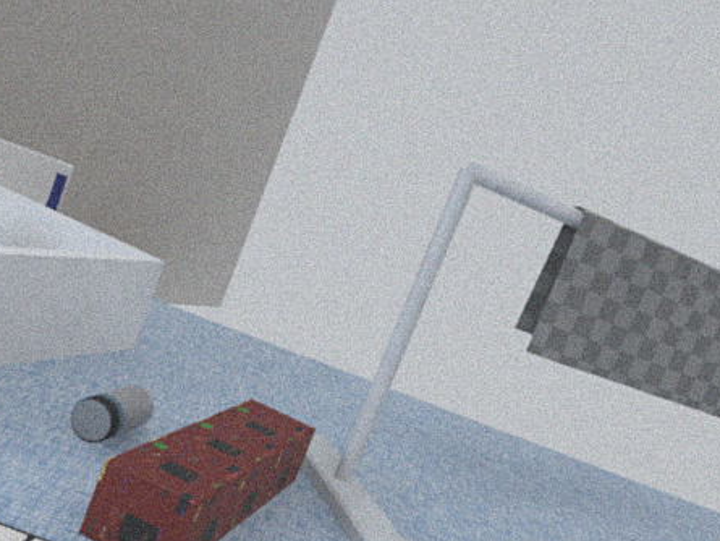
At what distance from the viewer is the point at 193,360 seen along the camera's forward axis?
2.417ft

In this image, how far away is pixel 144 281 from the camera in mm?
679

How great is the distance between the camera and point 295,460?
0.53m

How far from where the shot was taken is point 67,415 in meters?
0.52

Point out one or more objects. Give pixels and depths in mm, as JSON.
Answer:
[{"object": "battery", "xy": [112, 413], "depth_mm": 488}, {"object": "box", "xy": [194, 485], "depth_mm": 394}]

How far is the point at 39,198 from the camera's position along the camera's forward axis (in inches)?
91.25

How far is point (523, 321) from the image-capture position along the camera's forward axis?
23.23 inches

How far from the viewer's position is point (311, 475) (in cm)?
56.3
